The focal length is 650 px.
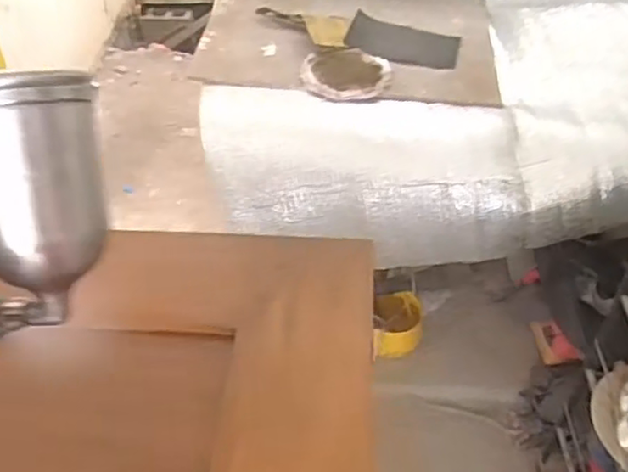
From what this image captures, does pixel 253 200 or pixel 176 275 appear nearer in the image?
pixel 176 275

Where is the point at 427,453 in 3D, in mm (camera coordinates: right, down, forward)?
(264, 508, 1518)

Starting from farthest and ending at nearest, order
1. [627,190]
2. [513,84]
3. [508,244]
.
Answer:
[513,84] > [508,244] > [627,190]

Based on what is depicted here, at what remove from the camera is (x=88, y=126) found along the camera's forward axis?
0.37 metres

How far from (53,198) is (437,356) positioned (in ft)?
6.11

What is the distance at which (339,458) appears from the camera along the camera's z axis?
0.56 meters

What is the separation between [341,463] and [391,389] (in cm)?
162.9

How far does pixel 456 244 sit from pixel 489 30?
0.57 metres

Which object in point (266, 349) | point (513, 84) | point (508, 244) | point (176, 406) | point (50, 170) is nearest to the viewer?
point (50, 170)

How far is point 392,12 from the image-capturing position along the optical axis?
149.0cm

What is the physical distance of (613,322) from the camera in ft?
3.94

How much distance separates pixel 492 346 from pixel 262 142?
3.833ft

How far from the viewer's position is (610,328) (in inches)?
47.49

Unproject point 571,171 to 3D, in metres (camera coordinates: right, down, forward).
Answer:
(0.430, -0.108, 1.087)

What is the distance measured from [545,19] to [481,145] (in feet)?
1.34

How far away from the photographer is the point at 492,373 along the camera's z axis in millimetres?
2015

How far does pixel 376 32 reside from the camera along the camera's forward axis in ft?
4.45

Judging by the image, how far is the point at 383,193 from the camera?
3.760ft

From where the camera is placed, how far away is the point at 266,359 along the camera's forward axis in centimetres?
63.9

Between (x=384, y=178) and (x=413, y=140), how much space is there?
82mm

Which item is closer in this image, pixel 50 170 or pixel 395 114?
pixel 50 170

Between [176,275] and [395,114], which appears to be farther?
[395,114]

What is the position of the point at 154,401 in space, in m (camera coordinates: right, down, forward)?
(-0.142, 0.147, 0.579)
